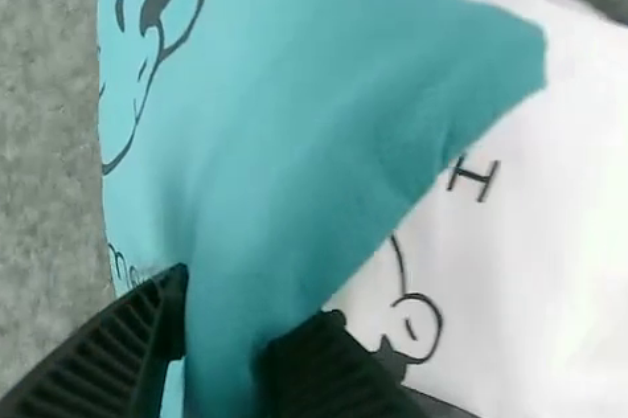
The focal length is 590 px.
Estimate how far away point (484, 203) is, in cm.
23.1
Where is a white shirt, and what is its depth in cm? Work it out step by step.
Location: (540, 267)
Edges: (482, 417), (611, 21)
Apparent size = sqrt((611 - 482)^2 + (417 - 21)^2) = 416 px
True size: about 16.6 cm
Depth = focal length * true size / apparent size = 590 * 16.6 / 416 = 23.5 cm
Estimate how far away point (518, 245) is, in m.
0.227
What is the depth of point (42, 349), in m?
0.287
